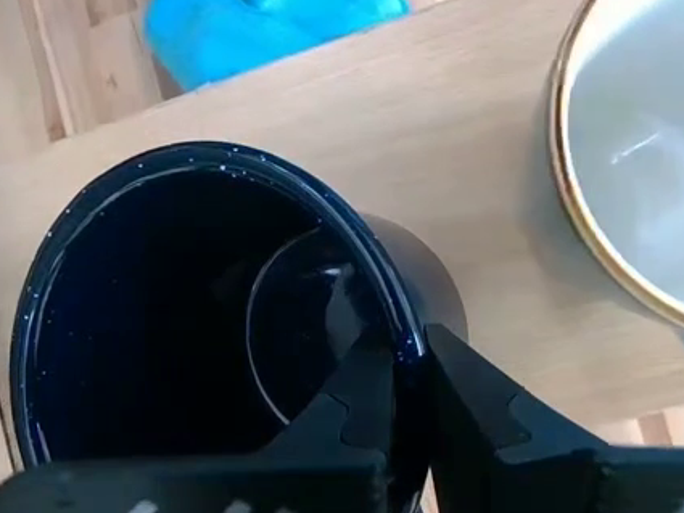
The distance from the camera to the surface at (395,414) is 74 mm.
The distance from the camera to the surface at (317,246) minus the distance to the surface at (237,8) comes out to -209 mm.
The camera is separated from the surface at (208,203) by 128 mm.
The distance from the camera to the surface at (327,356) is 164 mm.
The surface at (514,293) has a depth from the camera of 221 mm.
